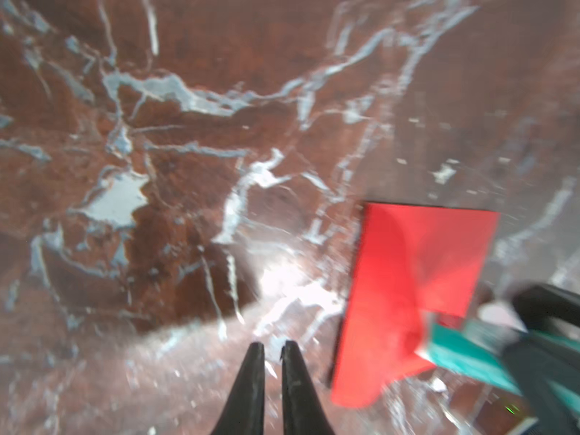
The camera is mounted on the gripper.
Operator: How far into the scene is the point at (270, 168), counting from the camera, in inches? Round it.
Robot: 4
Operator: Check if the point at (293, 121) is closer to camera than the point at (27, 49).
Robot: Nope
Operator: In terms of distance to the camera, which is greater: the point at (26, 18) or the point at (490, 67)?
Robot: point at (490, 67)
